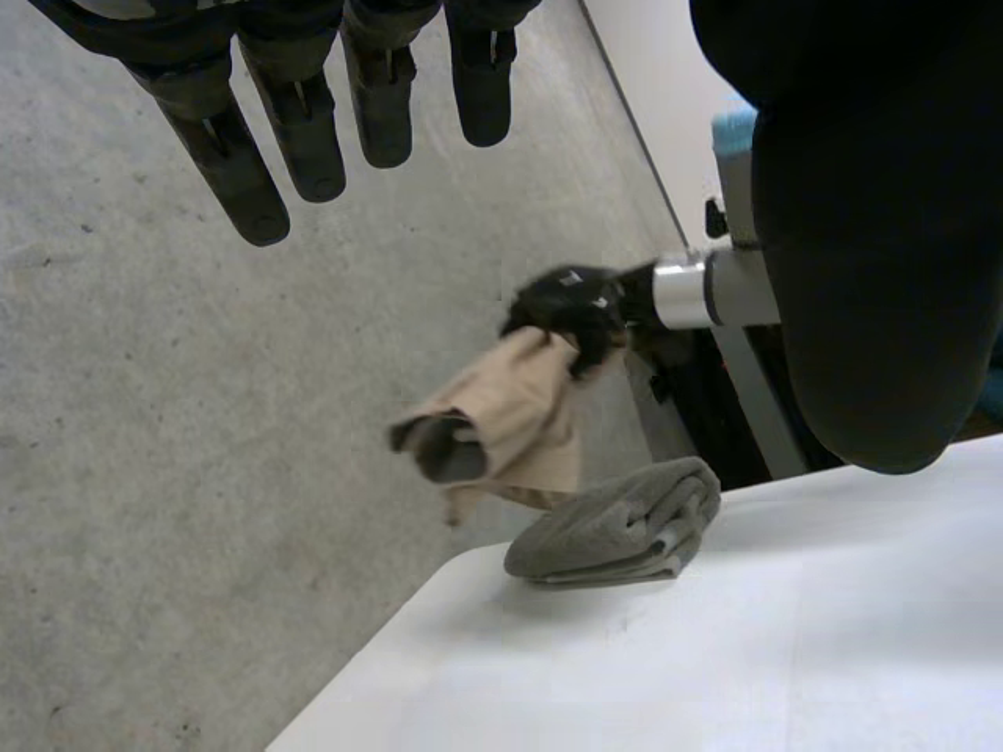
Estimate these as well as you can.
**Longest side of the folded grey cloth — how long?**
24.0 cm.

